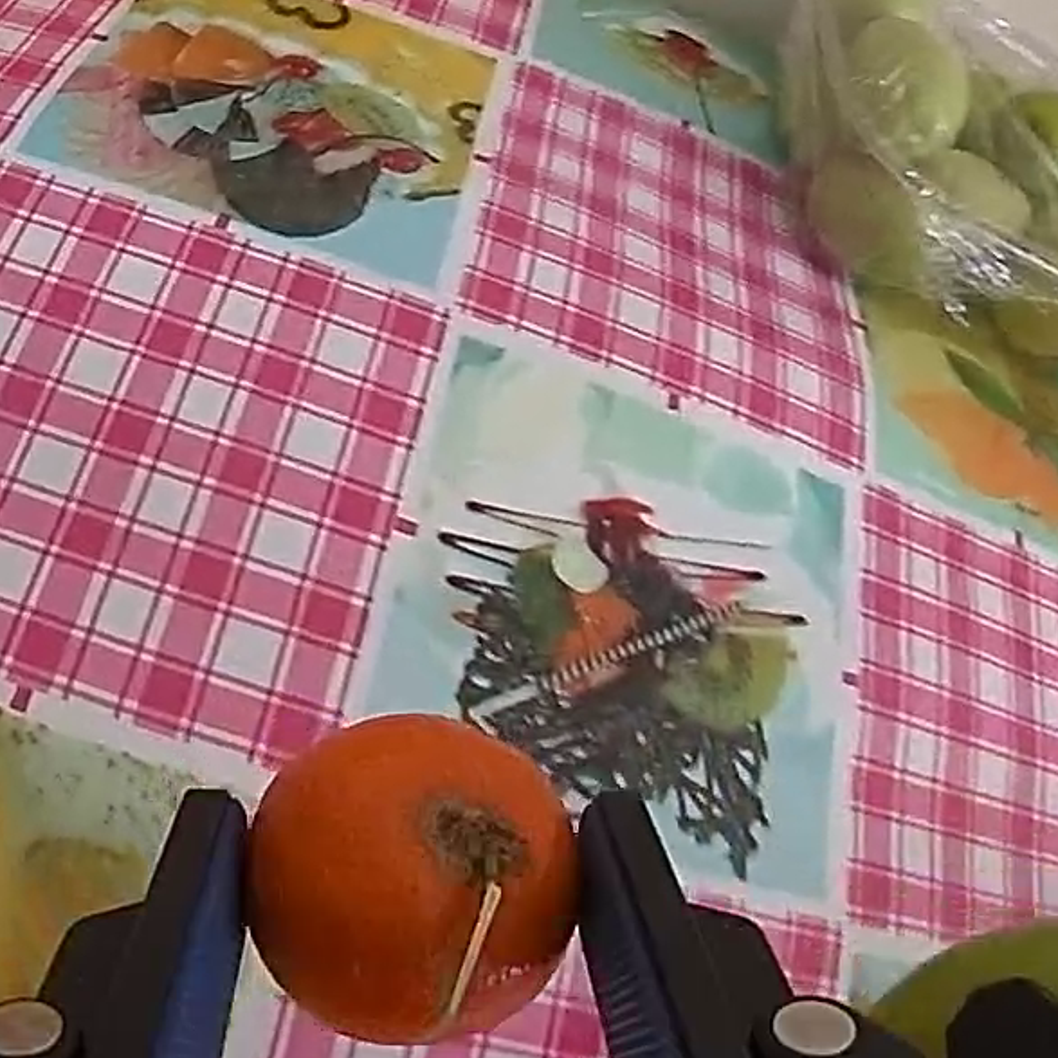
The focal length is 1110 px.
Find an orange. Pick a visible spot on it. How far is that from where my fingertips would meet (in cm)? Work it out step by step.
Where the fingertips would meet: pixel (401, 828), depth ≈ 13.1 cm
Orange: pixel (411, 858), depth ≈ 10.6 cm
Forward = object depth - fingertip depth = 10.6 - 13.1 = -2.5 cm
Right of the fingertips ≈ 0.1 cm
Down from the fingertips ≈ -0.3 cm
Straight-line distance = sqrt(forward^2 + right^2 + down^2) = sqrt((-2.5)^2 + 0.1^2 + (-0.3)^2) = 2.5 cm
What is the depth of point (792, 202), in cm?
35.3
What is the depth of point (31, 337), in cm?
24.1
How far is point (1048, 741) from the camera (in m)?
0.274
